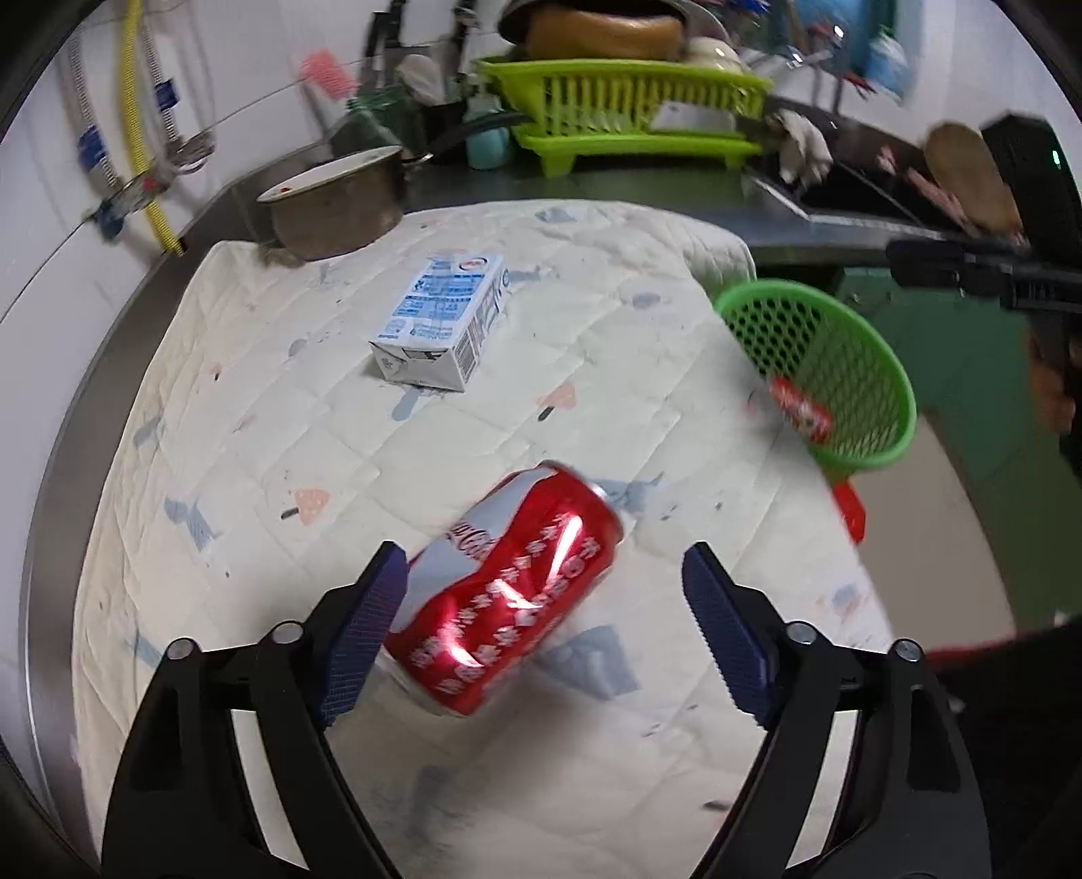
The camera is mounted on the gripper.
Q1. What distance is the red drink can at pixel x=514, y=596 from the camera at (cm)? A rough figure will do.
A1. The camera is 14 cm from the red drink can at pixel x=514, y=596.

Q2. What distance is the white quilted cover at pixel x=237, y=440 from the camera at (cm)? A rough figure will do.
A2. The camera is 27 cm from the white quilted cover at pixel x=237, y=440.

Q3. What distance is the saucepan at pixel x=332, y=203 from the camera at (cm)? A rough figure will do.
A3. The camera is 35 cm from the saucepan at pixel x=332, y=203.

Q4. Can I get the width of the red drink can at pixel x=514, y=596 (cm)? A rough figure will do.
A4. Approximately 6 cm.

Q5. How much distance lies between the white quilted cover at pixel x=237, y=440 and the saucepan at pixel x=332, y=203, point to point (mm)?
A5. Roughly 262 mm.

